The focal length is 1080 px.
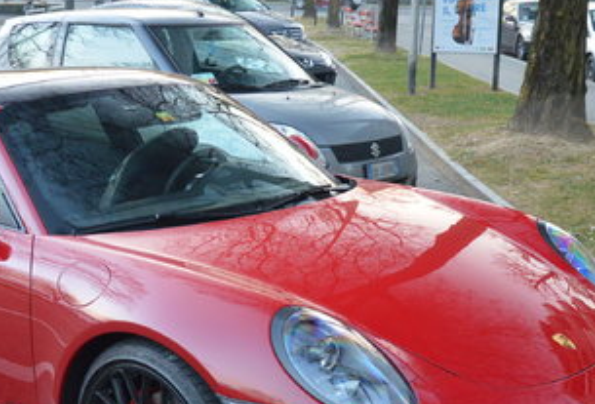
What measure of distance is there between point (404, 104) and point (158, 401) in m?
12.9

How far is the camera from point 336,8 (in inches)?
1564

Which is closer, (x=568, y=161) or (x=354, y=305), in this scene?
(x=354, y=305)

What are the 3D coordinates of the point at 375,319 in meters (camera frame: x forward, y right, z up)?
(3.18, 0.23, -0.34)

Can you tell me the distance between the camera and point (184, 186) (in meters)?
4.02

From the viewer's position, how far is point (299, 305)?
314cm

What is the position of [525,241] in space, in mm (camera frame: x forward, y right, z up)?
(4203, 875, -151)

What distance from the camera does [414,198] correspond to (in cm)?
452

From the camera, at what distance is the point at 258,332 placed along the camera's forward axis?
9.97ft

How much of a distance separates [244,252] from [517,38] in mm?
25321

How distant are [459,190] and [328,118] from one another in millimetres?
2066

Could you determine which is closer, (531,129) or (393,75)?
(531,129)

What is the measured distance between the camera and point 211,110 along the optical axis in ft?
15.2

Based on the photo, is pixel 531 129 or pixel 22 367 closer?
pixel 22 367

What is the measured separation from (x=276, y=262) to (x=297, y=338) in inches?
16.9

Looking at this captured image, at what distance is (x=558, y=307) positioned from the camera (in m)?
3.60

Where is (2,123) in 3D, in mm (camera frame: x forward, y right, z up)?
(3981, -1098, 291)

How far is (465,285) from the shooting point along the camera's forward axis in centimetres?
355

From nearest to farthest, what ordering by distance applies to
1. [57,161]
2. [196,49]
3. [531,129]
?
[57,161], [196,49], [531,129]

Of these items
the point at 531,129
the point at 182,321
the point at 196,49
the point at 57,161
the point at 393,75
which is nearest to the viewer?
the point at 182,321

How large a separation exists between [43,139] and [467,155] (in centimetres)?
763

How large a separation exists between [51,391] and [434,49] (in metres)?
14.8

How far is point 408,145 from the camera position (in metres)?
8.63
